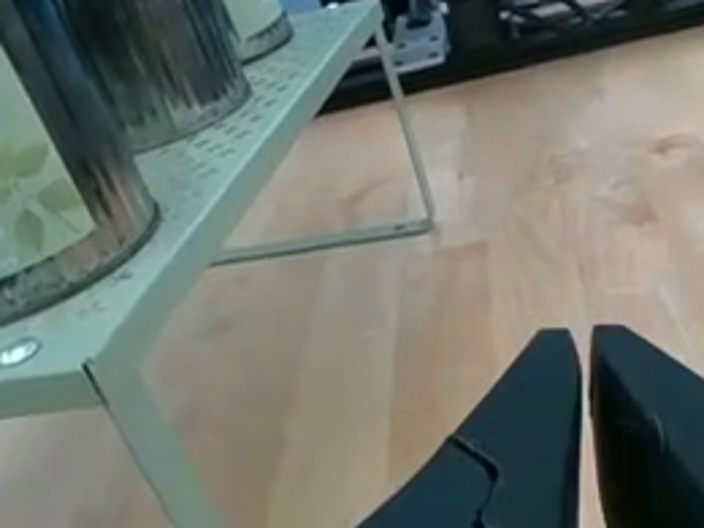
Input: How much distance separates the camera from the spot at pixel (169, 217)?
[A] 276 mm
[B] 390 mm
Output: A
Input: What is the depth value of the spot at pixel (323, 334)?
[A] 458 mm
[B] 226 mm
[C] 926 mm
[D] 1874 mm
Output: A
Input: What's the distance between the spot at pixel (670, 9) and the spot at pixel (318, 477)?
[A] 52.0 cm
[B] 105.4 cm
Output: A
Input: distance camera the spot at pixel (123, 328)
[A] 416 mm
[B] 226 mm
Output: B
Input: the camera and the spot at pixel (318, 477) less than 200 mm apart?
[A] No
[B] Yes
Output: A
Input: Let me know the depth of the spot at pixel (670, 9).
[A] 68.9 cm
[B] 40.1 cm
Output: A
